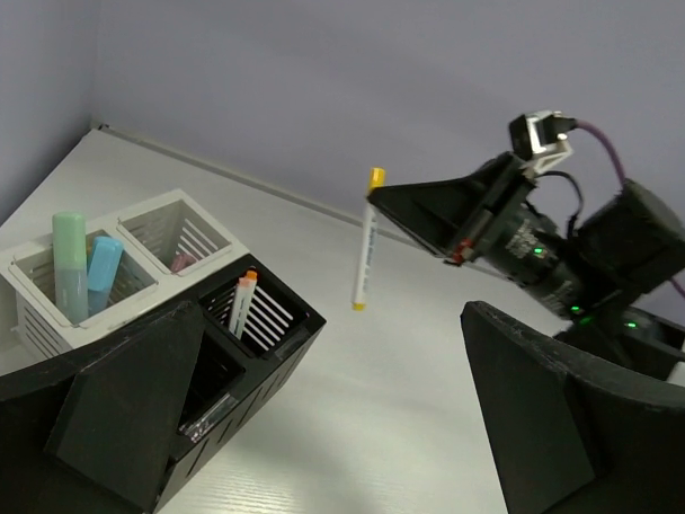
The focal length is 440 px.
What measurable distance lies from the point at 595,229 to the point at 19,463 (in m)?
0.35

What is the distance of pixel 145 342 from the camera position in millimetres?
111

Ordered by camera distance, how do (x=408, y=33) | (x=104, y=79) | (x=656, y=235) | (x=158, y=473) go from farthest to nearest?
1. (x=104, y=79)
2. (x=408, y=33)
3. (x=656, y=235)
4. (x=158, y=473)

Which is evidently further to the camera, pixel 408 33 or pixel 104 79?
pixel 104 79

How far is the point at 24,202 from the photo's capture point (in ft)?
1.74

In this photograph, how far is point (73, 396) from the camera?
3.25 inches

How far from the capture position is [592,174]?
0.78 metres

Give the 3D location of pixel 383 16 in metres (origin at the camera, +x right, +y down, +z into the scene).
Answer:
(0.058, -0.339, 0.619)

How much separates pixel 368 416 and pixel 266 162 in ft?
1.52

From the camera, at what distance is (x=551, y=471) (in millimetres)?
86

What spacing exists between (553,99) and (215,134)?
55.1 centimetres

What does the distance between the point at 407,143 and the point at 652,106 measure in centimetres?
39.4

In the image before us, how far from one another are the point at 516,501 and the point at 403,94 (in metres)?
0.67

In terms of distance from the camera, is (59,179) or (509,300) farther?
(509,300)

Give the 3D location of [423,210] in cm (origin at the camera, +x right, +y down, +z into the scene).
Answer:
(6.6, -3.8, 35.9)

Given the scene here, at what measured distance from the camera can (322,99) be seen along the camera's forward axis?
69.8cm

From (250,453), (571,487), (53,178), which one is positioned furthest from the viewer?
(53,178)

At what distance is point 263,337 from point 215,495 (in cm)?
15.5

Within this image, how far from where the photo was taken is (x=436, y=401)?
586 millimetres

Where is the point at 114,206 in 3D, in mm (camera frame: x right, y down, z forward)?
(-302, -66, 585)

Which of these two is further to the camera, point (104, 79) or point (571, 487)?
point (104, 79)

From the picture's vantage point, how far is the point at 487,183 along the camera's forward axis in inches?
13.74

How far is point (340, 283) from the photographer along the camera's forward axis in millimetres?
672
